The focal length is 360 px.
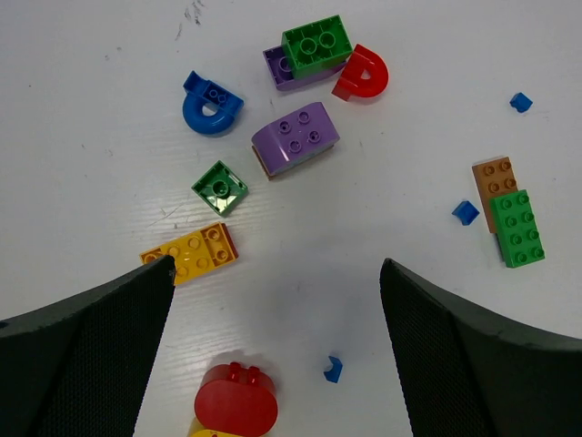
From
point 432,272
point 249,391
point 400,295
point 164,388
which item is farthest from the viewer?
point 432,272

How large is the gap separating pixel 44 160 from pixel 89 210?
0.055m

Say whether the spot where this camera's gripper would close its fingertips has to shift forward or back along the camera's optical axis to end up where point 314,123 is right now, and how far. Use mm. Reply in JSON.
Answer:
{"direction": "forward", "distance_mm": 116}

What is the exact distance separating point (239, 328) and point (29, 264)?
17.8 cm

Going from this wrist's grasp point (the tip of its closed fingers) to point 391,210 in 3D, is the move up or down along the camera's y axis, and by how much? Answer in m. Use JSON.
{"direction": "up", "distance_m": 0.027}

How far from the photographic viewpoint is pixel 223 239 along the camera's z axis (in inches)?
10.57

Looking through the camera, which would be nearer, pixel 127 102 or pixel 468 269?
pixel 127 102

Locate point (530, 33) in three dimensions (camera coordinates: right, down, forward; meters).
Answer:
(0.229, -0.178, 0.335)

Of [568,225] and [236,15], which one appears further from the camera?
[568,225]

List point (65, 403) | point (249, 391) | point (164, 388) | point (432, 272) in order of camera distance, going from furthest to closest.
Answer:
point (432, 272), point (164, 388), point (249, 391), point (65, 403)

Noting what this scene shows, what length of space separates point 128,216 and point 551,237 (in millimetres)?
380

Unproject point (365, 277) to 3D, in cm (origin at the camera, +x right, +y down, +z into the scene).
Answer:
(6.6, 4.9, 31.0)

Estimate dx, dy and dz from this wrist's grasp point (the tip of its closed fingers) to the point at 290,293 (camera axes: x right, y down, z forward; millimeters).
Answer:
(7, 44, 155)

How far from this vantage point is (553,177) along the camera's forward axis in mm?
331

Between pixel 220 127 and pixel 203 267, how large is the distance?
0.379 feet

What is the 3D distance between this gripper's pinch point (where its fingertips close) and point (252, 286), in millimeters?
158

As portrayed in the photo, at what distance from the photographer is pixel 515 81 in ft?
1.087

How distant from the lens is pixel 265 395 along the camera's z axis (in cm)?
26.8

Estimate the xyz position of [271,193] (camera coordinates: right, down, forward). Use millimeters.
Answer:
(-16, -23, 306)

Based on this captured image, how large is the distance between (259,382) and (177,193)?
0.545ft

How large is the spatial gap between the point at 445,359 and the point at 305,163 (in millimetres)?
239

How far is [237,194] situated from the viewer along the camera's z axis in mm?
287

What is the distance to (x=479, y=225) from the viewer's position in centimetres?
32.2

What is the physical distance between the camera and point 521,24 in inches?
13.16

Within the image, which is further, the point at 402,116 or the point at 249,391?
the point at 402,116

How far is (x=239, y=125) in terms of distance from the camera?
1.003 feet

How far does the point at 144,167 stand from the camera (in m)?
0.297
